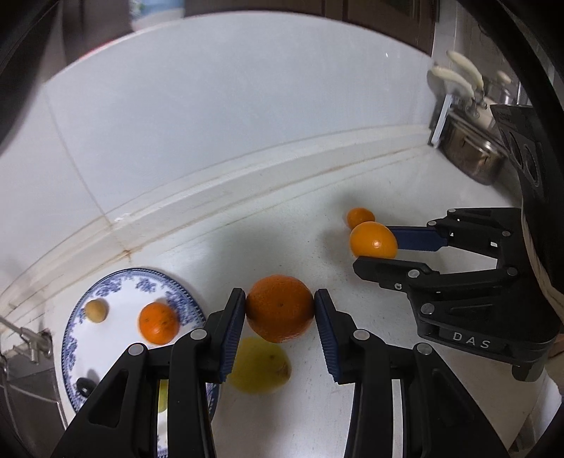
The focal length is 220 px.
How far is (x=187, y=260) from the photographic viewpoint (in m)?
0.24

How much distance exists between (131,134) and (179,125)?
0.173ft

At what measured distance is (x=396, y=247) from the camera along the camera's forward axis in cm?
14.8

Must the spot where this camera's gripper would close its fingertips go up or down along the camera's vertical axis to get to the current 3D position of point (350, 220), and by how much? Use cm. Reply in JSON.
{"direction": "up", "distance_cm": 5.7}

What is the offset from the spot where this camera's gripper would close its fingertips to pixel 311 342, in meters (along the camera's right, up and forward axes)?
(0.029, -0.059, 0.050)

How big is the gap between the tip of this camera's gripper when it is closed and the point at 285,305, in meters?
0.02

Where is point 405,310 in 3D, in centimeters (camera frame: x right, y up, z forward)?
(13.3, -7.6, 19.5)

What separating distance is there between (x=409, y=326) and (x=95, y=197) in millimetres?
373

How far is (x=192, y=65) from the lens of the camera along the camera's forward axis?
147mm

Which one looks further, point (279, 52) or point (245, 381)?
point (279, 52)

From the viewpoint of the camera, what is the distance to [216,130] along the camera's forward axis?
215mm

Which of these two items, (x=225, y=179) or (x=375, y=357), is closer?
(x=375, y=357)

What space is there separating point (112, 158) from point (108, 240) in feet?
0.35

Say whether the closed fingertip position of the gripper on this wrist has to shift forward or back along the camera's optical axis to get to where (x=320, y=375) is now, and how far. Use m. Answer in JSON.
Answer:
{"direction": "forward", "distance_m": 0.030}

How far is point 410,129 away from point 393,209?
26.4 cm

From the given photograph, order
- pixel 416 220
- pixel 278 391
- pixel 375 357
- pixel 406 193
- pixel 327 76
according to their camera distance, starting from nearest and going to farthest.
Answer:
pixel 375 357
pixel 278 391
pixel 327 76
pixel 416 220
pixel 406 193

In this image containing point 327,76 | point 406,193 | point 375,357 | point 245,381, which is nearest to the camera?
point 375,357

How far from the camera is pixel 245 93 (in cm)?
19.9

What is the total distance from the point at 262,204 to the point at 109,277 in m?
0.23

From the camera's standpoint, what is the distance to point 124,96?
131mm

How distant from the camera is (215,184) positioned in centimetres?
25.4

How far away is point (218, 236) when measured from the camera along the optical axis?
257mm

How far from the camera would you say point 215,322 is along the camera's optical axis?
89 mm

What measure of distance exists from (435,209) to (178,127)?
1.271ft

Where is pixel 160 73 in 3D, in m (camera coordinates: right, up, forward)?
(-0.113, 0.155, 0.136)

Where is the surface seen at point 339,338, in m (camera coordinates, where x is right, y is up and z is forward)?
(0.024, -0.040, 0.080)

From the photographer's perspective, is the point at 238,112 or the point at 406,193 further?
the point at 406,193
